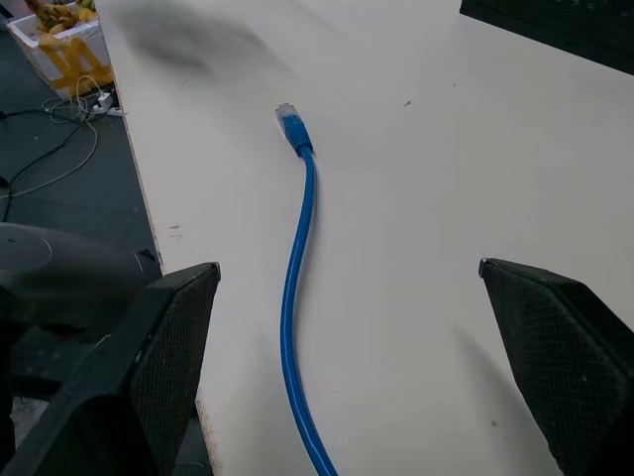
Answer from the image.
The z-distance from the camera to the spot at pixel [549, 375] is 7.4cm.
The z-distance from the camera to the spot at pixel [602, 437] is 6.0cm.
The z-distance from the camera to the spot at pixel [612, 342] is 6.1cm.
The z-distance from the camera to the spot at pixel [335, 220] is 18.4cm.
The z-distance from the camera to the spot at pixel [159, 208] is 19.7cm.
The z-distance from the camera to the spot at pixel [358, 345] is 14.5cm.
